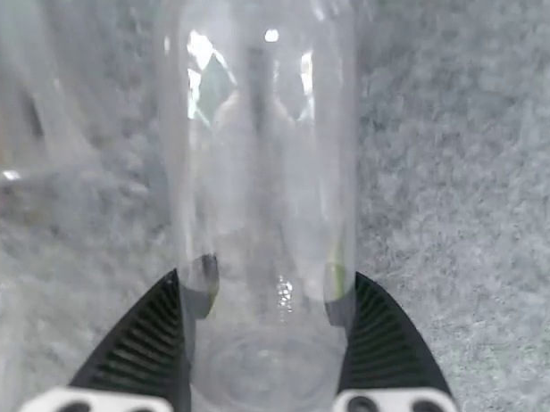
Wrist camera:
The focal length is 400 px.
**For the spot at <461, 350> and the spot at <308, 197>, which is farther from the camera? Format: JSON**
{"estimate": "spot at <461, 350>"}

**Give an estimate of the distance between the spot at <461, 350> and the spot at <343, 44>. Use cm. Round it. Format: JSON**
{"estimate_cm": 13}

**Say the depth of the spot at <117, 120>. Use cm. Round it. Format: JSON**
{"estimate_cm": 14}

